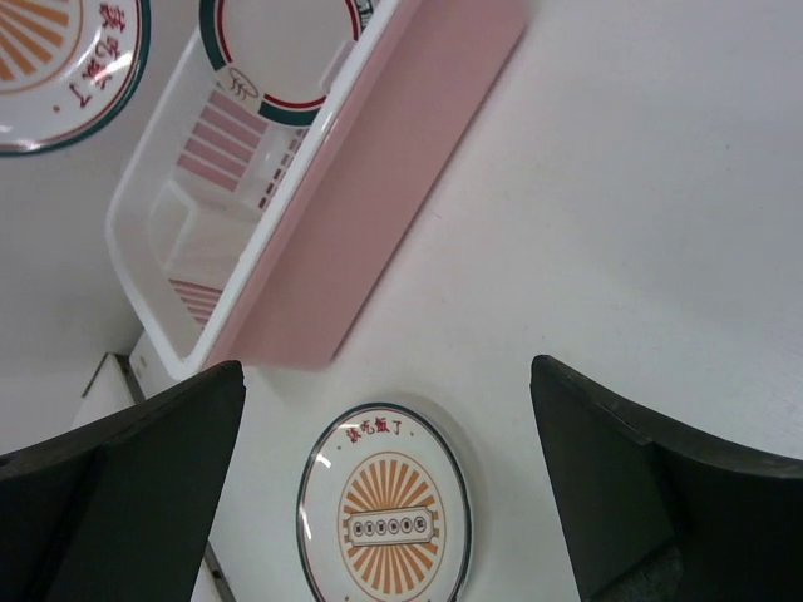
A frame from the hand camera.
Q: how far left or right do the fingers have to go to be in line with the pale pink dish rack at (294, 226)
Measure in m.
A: left 0.07
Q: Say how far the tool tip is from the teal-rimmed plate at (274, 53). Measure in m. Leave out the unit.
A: 0.43
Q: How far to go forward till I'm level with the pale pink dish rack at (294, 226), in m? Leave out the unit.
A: 0.19
